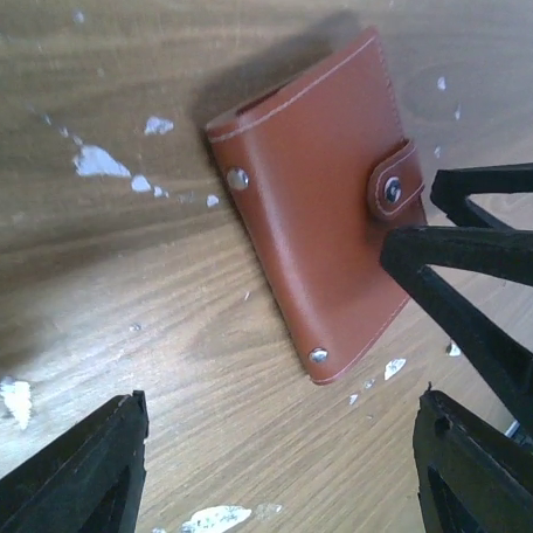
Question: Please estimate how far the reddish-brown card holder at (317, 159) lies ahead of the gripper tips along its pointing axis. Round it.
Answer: The along-axis distance from the fingertips to the reddish-brown card holder at (317, 159) works out to 0.07 m.

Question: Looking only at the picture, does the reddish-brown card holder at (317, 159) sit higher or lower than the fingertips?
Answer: In the picture, the reddish-brown card holder at (317, 159) appears higher than the fingertips.

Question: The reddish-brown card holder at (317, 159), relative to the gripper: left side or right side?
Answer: Relative to the end effector, the reddish-brown card holder at (317, 159) falls on the right.

